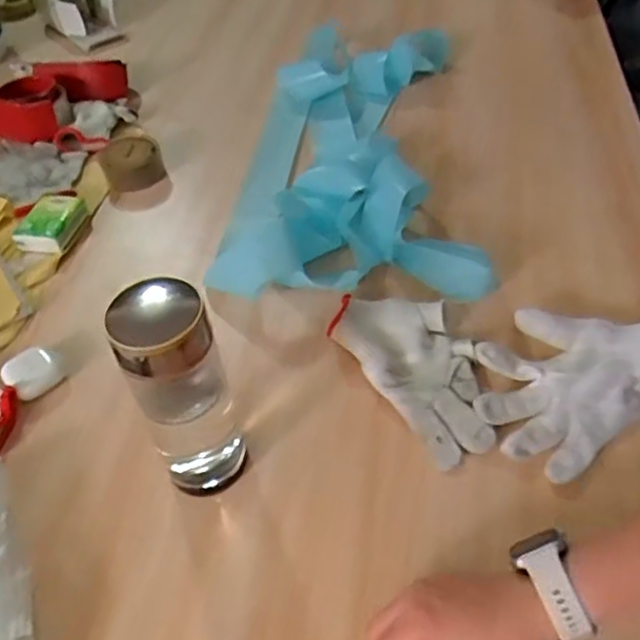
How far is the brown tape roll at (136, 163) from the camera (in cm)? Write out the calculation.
Endpoints: (103, 172), (160, 152)
Real size ≈ 7.8 cm
Size in pixels = √((160 − 103)² + (172 − 152)²) = 60 px
Focal length ≈ 670 px
Depth = focal length × real size / size in pixels = 670 × 7.8 / 60 = 87.1 cm
